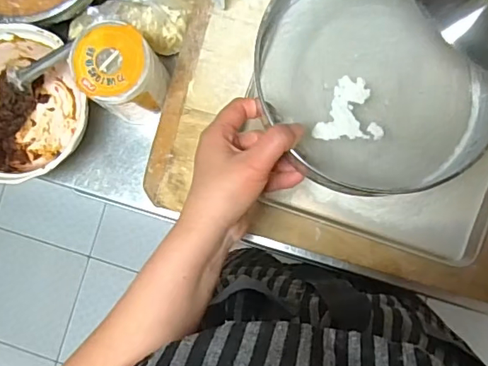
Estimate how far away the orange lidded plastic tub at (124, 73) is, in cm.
56.0
